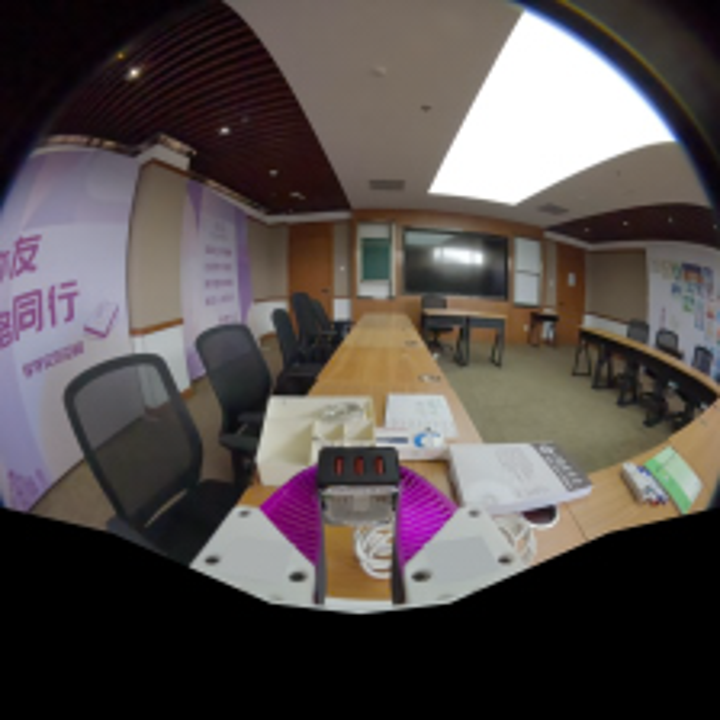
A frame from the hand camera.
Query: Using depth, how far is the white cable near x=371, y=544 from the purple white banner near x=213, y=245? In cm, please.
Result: 390 cm
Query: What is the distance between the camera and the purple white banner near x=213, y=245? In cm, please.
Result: 317 cm
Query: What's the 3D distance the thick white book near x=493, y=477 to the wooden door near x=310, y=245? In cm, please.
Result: 576 cm
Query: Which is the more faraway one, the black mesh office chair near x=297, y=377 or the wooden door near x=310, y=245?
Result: the wooden door
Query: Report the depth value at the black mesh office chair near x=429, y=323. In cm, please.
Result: 375 cm
